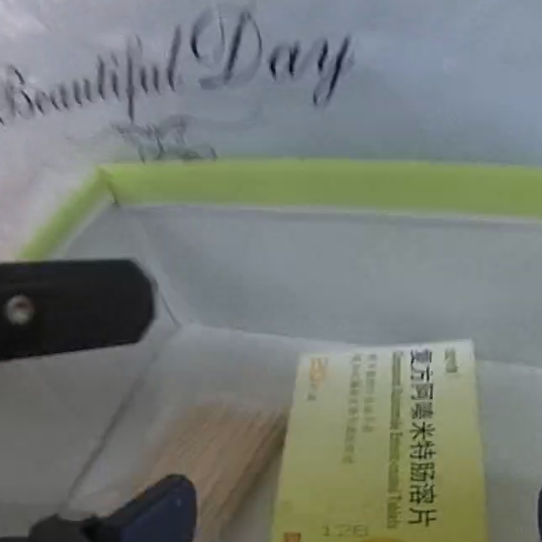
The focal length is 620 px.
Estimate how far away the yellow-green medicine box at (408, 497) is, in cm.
18.9
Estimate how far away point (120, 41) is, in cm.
18.5
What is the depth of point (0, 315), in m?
0.097
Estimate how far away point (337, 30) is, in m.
0.163
